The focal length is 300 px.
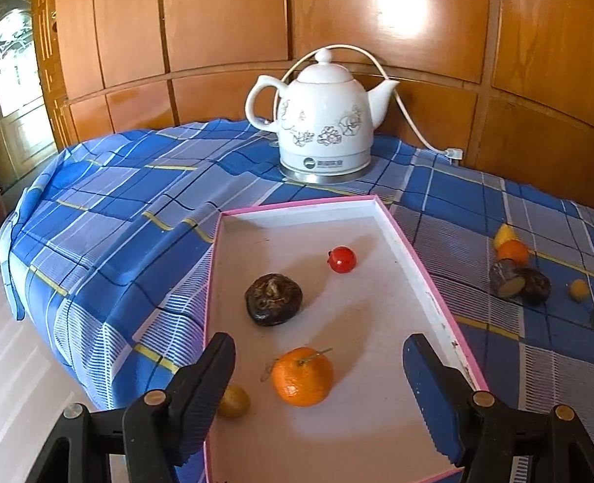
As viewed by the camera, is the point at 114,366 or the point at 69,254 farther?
the point at 69,254

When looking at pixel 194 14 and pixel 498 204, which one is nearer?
pixel 498 204

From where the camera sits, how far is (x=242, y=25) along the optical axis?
535 mm

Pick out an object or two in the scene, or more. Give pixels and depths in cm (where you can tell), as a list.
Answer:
- tray (438,303): 22.2 cm
- doorway (12,77)
- white kettle (321,121): 39.0 cm
- orange (302,376): 17.6 cm

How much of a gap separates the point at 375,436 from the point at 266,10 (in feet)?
2.325

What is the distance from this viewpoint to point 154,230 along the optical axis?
0.365 meters

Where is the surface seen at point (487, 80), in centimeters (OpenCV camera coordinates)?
(33.3, -29.7, 40.4)

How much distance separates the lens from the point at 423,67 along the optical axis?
446 mm

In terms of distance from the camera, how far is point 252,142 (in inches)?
22.17

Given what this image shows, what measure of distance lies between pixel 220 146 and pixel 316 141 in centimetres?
27.9

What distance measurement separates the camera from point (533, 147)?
419mm

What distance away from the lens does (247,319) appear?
25.5cm

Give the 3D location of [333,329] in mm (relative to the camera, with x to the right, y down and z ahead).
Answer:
(30, 73, 242)

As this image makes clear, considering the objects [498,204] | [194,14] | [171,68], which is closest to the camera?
[498,204]

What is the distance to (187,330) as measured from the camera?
23.5cm

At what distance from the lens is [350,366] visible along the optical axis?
0.699 ft

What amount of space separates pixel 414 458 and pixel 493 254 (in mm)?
259

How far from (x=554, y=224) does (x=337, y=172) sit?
0.367 meters
